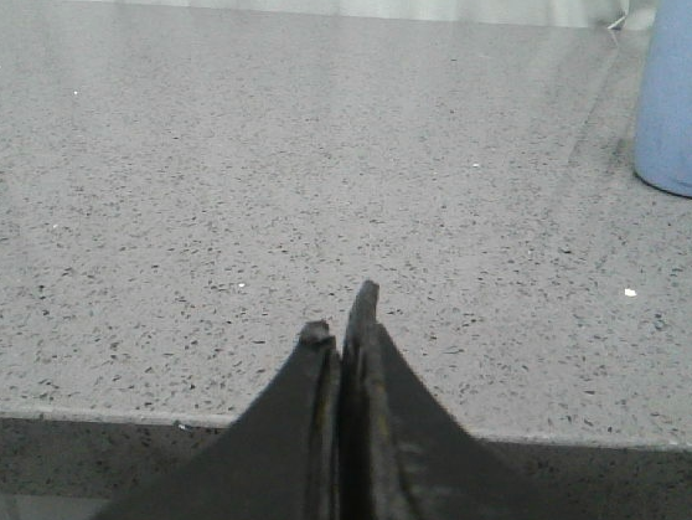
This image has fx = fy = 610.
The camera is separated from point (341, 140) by 15 in.
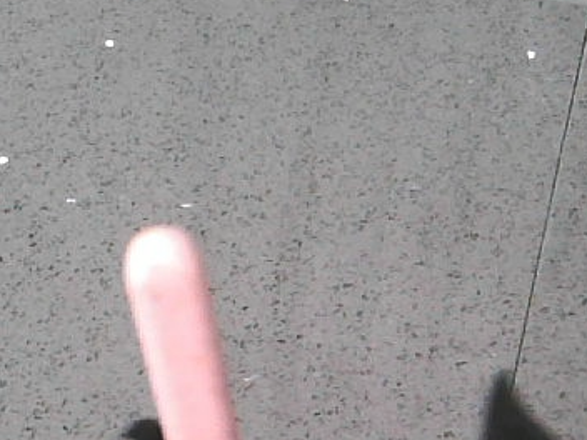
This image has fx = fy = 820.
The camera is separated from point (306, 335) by 13 in.
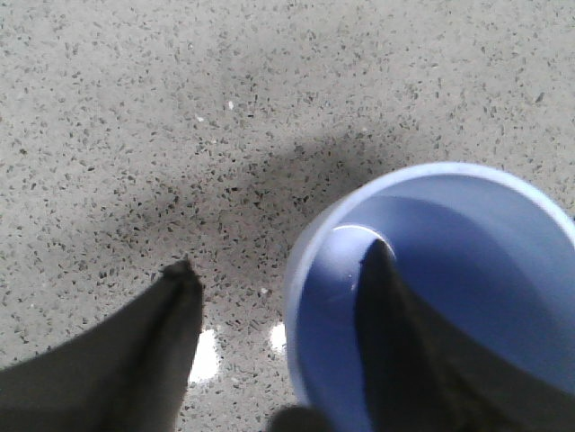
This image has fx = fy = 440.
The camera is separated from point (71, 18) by 8 in.
